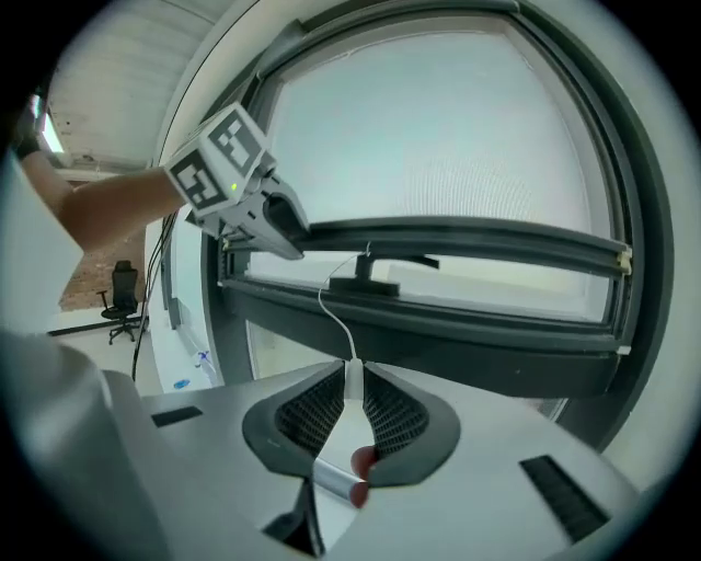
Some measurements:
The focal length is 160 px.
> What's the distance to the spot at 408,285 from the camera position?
25.3 centimeters
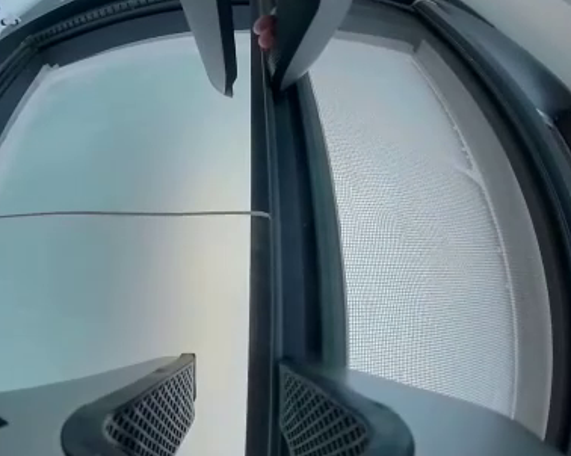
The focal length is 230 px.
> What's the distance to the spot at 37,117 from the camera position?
22.4 centimeters
